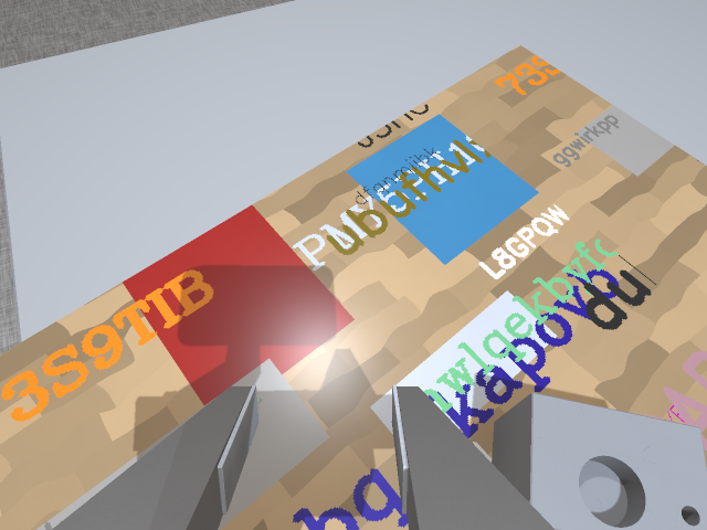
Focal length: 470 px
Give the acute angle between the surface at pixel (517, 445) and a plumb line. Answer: about 0 deg
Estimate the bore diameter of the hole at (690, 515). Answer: about 0.6 centimetres
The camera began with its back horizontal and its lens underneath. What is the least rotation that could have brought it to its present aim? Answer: about 30 deg
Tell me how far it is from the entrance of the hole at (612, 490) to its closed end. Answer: about 1.2 centimetres
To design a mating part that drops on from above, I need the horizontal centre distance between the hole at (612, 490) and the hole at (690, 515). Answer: about 2.7 centimetres
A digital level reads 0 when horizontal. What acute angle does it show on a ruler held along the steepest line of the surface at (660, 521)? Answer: about 0 deg
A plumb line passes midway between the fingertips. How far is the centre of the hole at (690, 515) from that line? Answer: about 12.9 centimetres
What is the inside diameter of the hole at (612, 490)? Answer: about 2.3 centimetres
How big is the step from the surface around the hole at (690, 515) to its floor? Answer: about 0.9 centimetres
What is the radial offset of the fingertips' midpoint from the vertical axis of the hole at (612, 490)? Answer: about 10.2 centimetres
